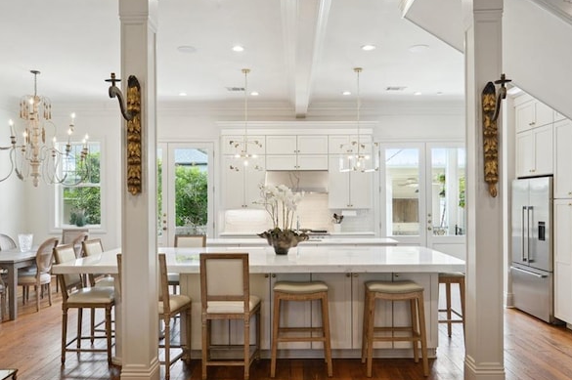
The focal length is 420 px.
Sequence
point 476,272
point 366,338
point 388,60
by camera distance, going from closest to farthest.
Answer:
1. point 476,272
2. point 366,338
3. point 388,60

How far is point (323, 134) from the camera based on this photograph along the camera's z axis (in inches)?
274

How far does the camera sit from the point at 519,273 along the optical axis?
5.18 m

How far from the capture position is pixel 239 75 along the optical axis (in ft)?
18.3

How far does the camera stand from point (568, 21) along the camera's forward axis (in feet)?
9.99

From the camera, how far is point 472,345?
2.72 metres

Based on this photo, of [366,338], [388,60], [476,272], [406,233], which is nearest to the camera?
[476,272]

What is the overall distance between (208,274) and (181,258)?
80cm

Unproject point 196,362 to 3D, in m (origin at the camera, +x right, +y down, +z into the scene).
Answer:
(-0.77, 1.48, 3.63)

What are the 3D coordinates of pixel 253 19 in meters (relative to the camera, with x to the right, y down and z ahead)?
(-0.29, -1.54, 3.84)

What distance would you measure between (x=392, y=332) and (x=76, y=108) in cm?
640

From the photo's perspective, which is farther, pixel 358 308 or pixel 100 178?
pixel 100 178

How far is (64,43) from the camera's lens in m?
4.50

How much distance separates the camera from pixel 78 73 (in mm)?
5591

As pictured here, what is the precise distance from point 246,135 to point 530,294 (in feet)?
15.1

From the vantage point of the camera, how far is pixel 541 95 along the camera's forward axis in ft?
12.4

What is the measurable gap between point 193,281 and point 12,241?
14.0 ft

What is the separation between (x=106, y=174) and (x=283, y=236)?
4.63 meters

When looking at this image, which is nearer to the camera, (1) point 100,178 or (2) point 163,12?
(2) point 163,12

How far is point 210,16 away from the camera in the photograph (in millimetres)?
3797

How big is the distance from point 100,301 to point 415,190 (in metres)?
5.36

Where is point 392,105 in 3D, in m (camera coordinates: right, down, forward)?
(1.83, -1.46, 7.27)

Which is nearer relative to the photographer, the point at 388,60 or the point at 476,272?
the point at 476,272
